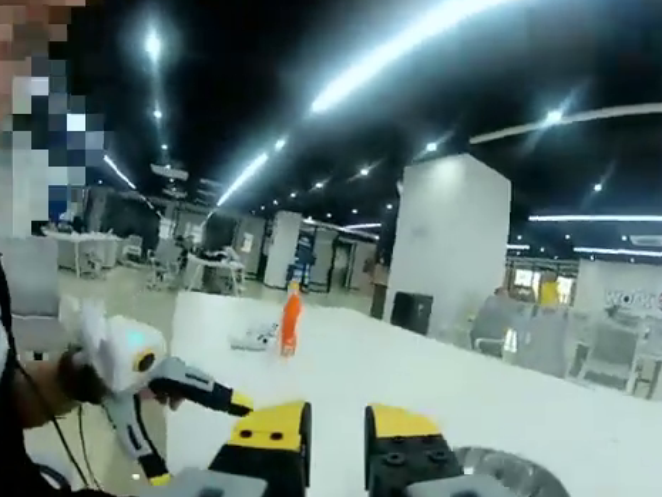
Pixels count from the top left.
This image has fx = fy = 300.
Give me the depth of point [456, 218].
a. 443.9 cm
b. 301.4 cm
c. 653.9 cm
b.
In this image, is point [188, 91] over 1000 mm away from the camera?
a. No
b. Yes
b.
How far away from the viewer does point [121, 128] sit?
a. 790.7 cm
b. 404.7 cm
b.
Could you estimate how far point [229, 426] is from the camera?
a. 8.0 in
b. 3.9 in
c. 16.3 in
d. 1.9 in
c.
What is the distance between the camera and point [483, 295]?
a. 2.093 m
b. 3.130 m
b.
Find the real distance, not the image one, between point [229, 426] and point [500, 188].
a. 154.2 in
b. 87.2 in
a.
